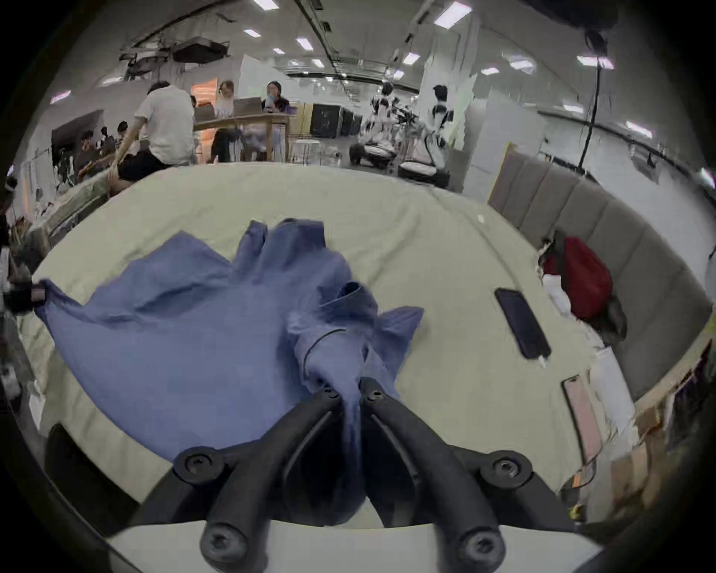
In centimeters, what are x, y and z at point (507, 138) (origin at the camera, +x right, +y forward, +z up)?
(202.4, 192.4, 200.2)

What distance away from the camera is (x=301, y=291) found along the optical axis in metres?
0.259

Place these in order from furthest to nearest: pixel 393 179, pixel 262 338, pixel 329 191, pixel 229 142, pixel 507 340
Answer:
1. pixel 229 142
2. pixel 393 179
3. pixel 329 191
4. pixel 507 340
5. pixel 262 338

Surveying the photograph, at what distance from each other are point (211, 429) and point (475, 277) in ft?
1.537

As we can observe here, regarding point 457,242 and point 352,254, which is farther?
point 457,242

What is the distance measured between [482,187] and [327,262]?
10.351 feet

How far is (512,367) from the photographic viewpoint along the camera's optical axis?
9.54 inches

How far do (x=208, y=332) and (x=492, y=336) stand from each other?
375mm

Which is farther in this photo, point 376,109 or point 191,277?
point 376,109

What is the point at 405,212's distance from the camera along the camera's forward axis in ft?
1.897

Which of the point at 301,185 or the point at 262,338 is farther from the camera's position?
the point at 301,185

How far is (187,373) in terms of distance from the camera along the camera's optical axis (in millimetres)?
140

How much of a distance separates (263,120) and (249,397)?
6.415ft

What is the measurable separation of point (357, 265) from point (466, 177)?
3.004 m

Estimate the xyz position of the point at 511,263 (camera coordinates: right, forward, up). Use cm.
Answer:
(41.4, 47.3, 6.2)

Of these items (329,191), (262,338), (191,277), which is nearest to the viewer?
(262,338)

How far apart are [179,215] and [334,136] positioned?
300.10 inches

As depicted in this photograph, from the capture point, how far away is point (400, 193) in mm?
721

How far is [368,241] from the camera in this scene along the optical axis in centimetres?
41.6

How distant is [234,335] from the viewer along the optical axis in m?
0.183

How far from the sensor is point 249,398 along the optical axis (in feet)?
0.469

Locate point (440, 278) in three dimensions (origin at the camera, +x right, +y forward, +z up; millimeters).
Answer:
(148, 364, 14)

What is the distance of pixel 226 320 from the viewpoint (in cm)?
19.6
